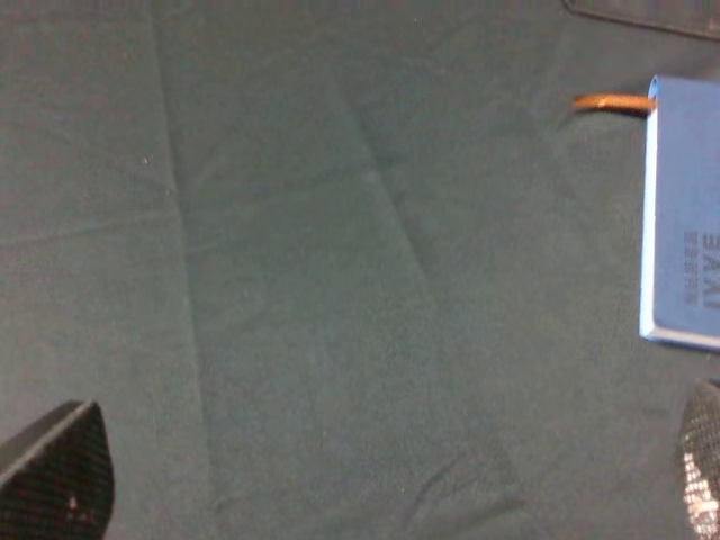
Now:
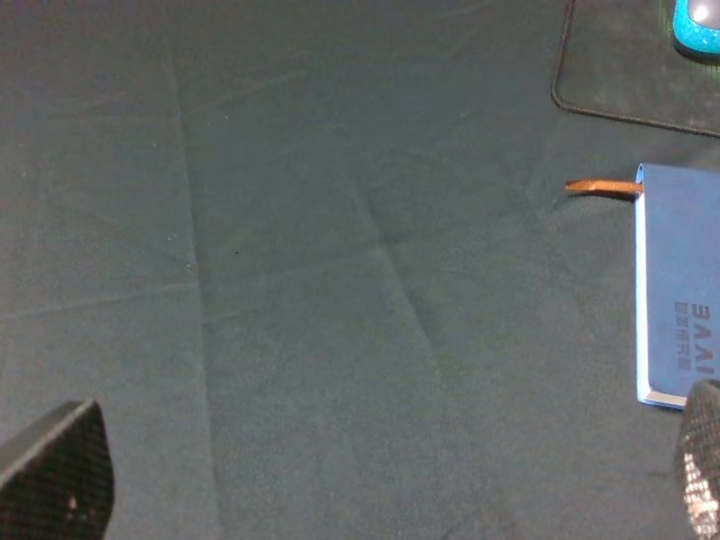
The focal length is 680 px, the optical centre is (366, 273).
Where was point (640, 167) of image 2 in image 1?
[654, 80]
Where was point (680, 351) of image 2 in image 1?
[687, 285]
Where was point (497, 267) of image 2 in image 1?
[498, 192]
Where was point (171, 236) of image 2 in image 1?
[148, 159]
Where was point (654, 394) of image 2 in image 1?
[657, 330]
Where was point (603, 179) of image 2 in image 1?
[614, 93]
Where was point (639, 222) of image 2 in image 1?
[650, 143]
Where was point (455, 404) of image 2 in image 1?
[450, 340]
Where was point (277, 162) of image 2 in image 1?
[260, 74]
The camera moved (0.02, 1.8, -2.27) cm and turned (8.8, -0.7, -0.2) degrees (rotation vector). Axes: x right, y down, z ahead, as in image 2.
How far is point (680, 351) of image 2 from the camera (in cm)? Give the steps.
Match in image 1: (687, 285)
Lens distortion: small
Without the rotation = (687, 285) rotated by (-8.8, 0.7, 0.2) degrees = (702, 392)
Disparity in y = 392 - 351 = 41 px
Pixels from centre = 392 - 273 = 119 px
Depth = (focal length * move down - pixels from centre * move ahead) / disparity = (680 * 1.8 - 119 * (-2.27)) / 41 = (1224 - (-270.13)) / 41 = 1494.13 / 41 = 36.4 cm
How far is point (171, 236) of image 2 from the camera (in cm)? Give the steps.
Match in image 1: (148, 159)
Lens distortion: small
Without the rotation = (148, 159) rotated by (-8.8, 0.7, 0.2) degrees = (160, 264)
Disparity in y = 264 - 236 = 28 px
Pixels from centre = 264 - 273 = -9 px
Depth = (focal length * move down - pixels from centre * move ahead) / disparity = (680 * 1.8 - (-9) * (-2.27)) / 28 = (1224 - 20.43) / 28 = 1203.57 / 28 = 43.0 cm
